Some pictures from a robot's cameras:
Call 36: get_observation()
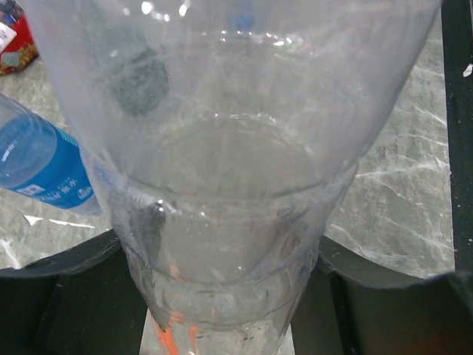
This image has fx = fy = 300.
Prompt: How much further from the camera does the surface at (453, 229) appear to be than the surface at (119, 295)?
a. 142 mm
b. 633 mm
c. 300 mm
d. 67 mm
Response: a. 142 mm

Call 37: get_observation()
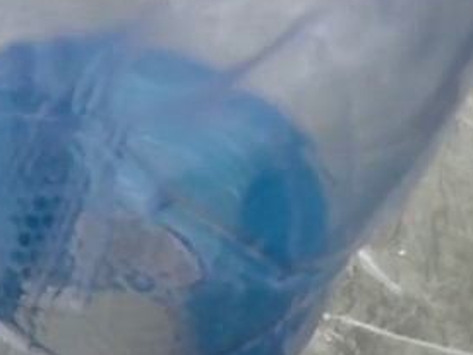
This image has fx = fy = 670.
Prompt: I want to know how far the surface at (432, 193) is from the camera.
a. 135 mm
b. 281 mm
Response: b. 281 mm

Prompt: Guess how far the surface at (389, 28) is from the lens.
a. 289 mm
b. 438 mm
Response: a. 289 mm

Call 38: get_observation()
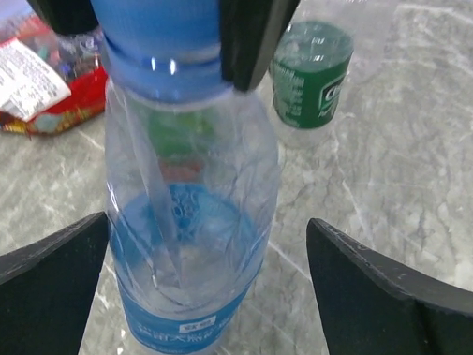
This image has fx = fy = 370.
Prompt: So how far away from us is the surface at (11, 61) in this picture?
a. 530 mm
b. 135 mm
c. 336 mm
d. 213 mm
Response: c. 336 mm

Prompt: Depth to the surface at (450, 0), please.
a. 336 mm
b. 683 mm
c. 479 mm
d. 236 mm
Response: c. 479 mm

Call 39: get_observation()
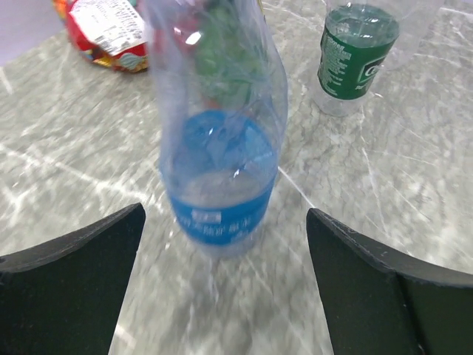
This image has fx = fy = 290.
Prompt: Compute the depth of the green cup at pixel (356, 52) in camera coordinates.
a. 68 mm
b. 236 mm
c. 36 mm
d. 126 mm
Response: b. 236 mm

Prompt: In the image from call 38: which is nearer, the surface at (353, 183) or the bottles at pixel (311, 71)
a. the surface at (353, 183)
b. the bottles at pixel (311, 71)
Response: b. the bottles at pixel (311, 71)

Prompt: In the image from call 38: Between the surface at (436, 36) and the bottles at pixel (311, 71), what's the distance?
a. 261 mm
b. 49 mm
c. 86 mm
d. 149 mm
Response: a. 261 mm

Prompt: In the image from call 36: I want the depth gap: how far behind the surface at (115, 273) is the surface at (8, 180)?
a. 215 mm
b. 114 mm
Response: b. 114 mm

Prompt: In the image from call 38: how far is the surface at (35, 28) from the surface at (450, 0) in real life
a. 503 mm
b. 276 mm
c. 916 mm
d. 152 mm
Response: a. 503 mm

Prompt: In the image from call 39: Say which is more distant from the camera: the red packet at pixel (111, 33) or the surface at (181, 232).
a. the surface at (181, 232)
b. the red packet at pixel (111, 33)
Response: b. the red packet at pixel (111, 33)

